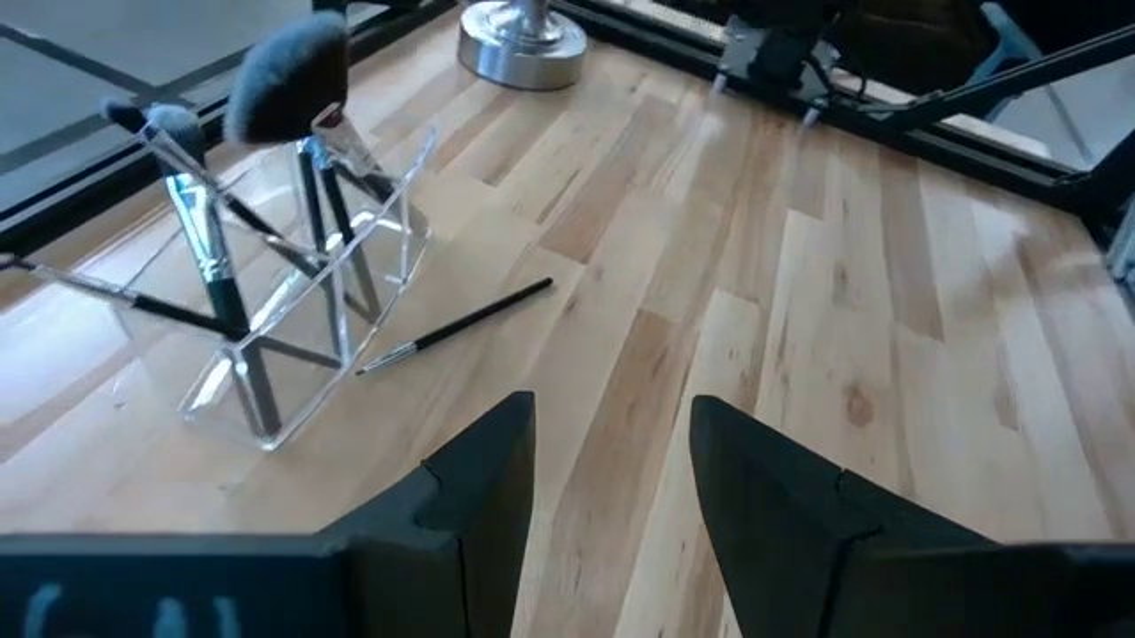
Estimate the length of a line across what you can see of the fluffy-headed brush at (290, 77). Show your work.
Actual size ≈ 4.7 cm
Edge pixels: (236, 77), (346, 77)
Apparent size = 346 - 236 = 110 px
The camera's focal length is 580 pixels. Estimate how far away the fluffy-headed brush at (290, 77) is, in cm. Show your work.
Distance from the camera = focal length × actual size / apparent size = 580 × 4.7 / 110 = 24.8 cm
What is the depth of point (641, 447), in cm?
31.1
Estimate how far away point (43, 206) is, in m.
0.316
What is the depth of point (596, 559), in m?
0.265
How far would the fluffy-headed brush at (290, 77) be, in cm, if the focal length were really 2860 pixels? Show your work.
Distance from the camera = focal length × actual size / apparent size = 2860 × 4.7 / 110 = 122.2 cm
